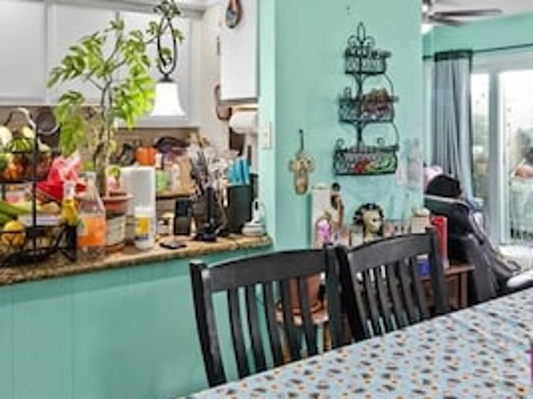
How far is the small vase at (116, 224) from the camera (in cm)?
210.4
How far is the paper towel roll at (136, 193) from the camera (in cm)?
221.7
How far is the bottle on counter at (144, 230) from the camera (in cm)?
212.9
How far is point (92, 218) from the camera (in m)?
1.991
